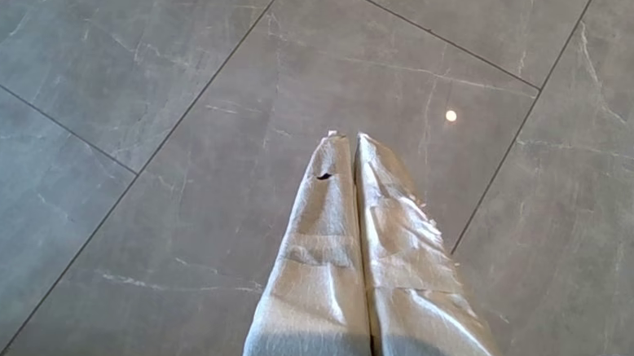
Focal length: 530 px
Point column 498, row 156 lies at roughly 74 cm from the camera.
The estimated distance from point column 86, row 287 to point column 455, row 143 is 53 cm.
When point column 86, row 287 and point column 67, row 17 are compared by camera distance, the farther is point column 67, row 17.
